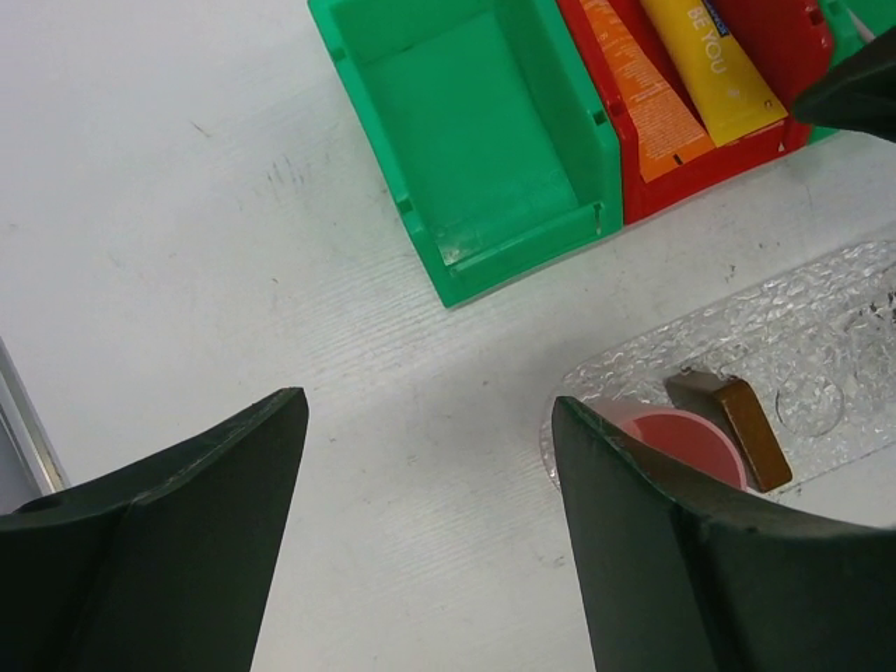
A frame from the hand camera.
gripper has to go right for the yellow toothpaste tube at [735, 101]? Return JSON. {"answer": true}
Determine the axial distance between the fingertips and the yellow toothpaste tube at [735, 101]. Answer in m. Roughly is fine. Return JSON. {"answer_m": 0.23}
